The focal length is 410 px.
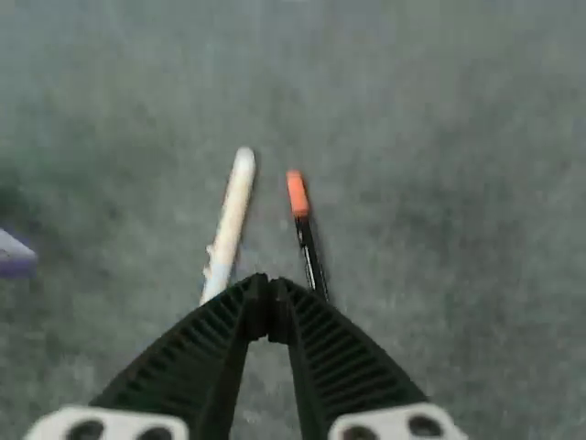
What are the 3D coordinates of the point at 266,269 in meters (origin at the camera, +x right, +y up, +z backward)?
(-0.021, -0.030, -0.251)

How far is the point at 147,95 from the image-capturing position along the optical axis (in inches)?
10.68

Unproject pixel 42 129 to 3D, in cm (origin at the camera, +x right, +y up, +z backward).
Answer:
(-16.3, 5.7, -26.1)

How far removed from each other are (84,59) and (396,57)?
0.691ft

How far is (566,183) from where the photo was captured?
0.871 ft

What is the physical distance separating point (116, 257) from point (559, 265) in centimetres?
26.8

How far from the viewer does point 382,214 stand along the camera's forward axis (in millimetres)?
259

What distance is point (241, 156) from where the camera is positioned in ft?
0.86

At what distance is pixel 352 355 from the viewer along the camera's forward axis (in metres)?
0.10

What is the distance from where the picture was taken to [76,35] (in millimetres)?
283

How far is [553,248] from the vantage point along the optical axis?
10.09 inches

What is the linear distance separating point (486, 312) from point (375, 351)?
0.18 metres

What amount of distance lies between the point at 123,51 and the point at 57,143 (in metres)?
0.08

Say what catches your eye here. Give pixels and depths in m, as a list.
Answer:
- orange-capped pen (302, 221): 0.254 m
- white pen (229, 221): 0.250 m

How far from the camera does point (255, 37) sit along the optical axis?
288mm
